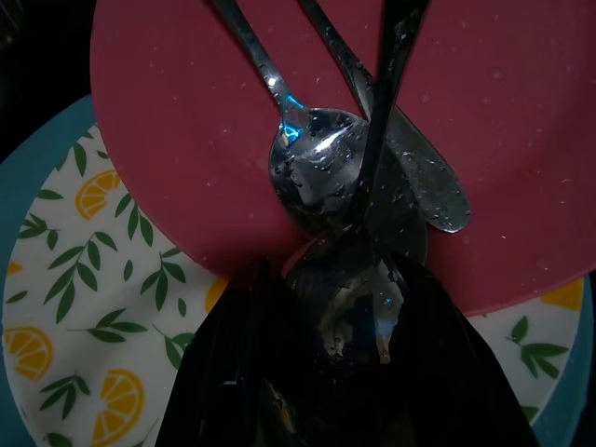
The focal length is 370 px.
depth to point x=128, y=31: 13 centimeters
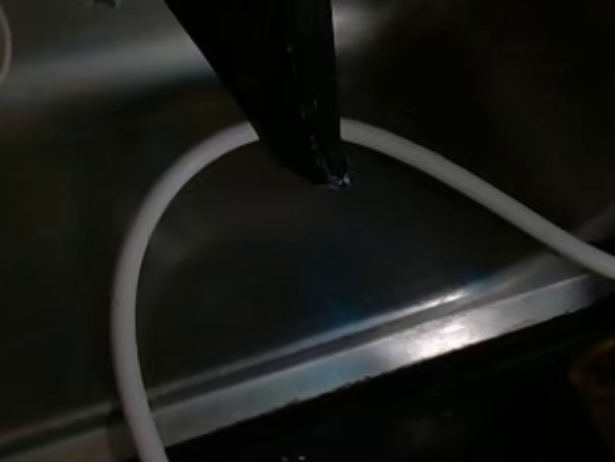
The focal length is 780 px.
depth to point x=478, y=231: 40 centimeters
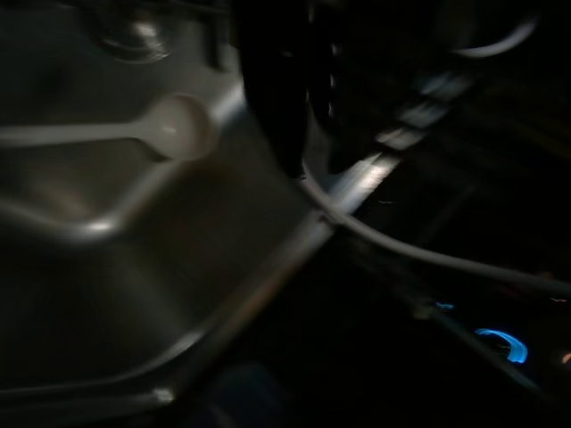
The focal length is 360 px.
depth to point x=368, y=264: 39 centimeters
